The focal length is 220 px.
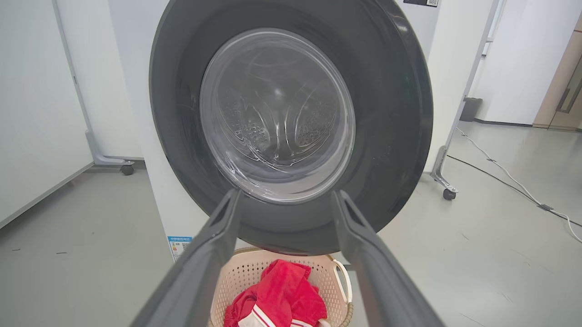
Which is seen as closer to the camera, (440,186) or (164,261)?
(164,261)

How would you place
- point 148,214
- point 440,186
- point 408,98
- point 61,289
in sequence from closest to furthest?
1. point 408,98
2. point 61,289
3. point 148,214
4. point 440,186

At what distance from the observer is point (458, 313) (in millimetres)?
581

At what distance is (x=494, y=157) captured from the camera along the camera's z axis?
1709mm

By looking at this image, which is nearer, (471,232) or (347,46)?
(347,46)

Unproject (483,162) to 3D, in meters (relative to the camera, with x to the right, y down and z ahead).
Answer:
(1.419, -0.083, 1.611)

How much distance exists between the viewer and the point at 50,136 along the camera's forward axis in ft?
2.611

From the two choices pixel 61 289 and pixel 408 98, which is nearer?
pixel 408 98

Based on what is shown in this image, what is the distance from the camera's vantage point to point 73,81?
2.819 feet

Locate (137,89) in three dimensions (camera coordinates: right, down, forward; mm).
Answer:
(-315, -173, 444)

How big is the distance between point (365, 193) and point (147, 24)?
1.599ft

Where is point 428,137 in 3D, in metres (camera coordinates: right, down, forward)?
(0.168, -0.044, 0.270)

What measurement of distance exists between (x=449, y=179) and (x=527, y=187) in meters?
0.468

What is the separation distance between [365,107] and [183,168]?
409 millimetres

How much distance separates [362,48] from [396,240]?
0.751 metres

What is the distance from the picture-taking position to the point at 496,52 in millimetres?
2397

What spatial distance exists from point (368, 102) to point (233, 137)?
311 mm

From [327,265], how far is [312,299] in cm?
8.0

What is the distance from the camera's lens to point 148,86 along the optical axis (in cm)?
43.9

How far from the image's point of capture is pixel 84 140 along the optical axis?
0.950 m

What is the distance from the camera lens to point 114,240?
2.185ft

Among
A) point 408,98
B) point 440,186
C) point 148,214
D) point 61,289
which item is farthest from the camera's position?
point 440,186

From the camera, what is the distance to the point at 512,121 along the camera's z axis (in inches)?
106.23
